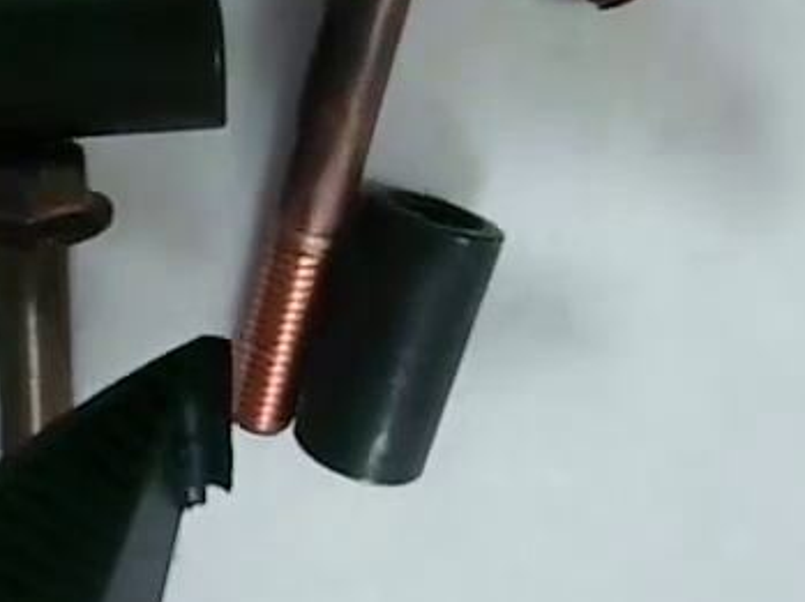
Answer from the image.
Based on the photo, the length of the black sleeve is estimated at 3.7 centimeters.
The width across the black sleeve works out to 1.8 centimeters.
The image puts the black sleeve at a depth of 12.8 centimeters.
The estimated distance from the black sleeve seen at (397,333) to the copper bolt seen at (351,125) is 2.6 centimeters.
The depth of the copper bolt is 12.5 centimeters.
